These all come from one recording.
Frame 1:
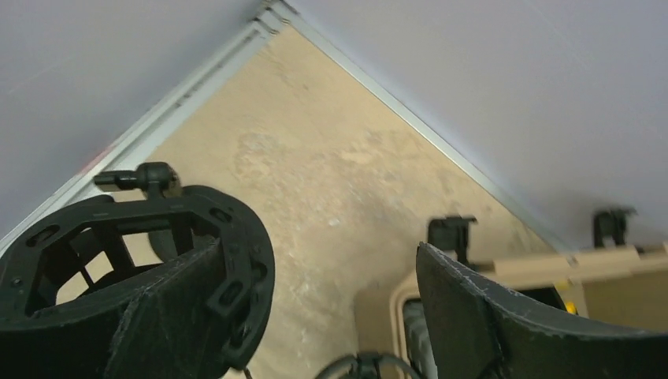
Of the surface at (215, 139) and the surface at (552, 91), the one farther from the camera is the surface at (215, 139).
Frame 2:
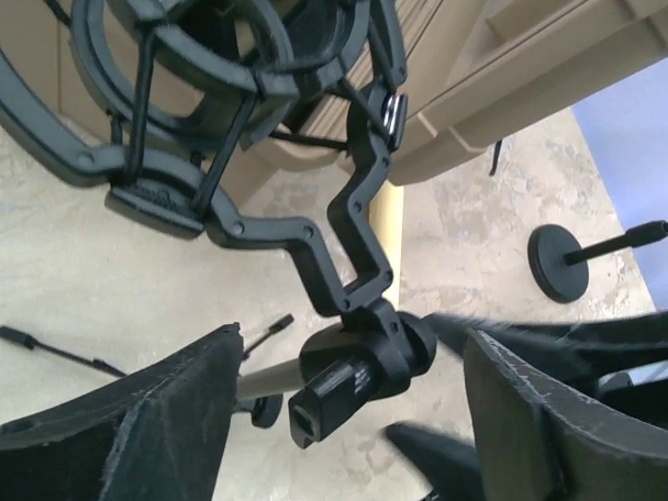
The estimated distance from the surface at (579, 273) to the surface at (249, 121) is 0.636 m.
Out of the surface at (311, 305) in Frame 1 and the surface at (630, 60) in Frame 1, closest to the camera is the surface at (630, 60) in Frame 1.
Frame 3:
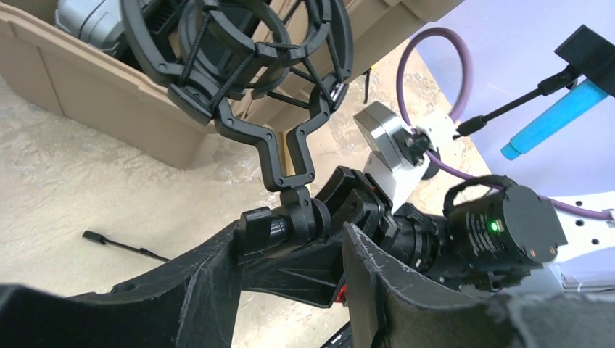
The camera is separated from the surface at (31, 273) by 0.300 m.
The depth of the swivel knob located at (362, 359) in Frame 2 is 0.102 m.
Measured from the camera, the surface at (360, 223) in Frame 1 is 0.497 m away.
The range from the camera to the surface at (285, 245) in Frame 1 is 0.460 m.
